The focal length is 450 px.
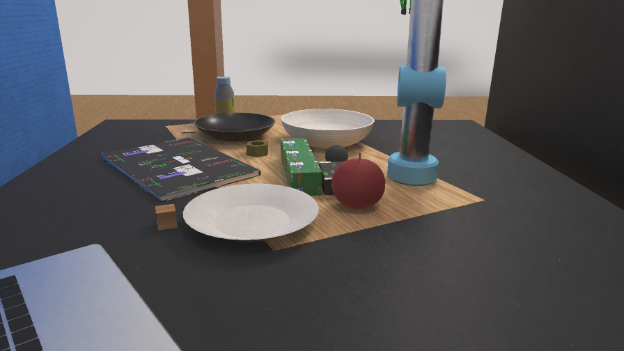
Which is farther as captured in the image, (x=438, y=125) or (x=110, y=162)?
(x=438, y=125)

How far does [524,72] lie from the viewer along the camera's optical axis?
0.98 metres

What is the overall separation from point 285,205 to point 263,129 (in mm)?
328

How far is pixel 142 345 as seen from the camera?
13.95 inches

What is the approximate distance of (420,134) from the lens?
0.70 metres

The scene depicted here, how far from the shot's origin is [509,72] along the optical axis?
1039mm

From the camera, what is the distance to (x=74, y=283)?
430 millimetres

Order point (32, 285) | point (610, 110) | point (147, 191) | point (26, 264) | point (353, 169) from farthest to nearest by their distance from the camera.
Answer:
1. point (610, 110)
2. point (147, 191)
3. point (353, 169)
4. point (26, 264)
5. point (32, 285)

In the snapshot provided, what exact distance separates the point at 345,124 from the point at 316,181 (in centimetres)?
34.9

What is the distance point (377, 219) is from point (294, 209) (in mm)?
110

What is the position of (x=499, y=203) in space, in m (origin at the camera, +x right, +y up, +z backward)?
(0.270, -0.041, -0.654)

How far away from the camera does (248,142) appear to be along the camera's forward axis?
2.798 feet

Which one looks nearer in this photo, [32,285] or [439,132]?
[32,285]

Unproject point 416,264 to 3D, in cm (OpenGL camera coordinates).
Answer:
(11.4, -9.7, -49.4)

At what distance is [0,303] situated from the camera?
0.40 meters

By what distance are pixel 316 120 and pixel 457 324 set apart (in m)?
0.65

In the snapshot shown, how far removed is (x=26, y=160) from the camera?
891mm
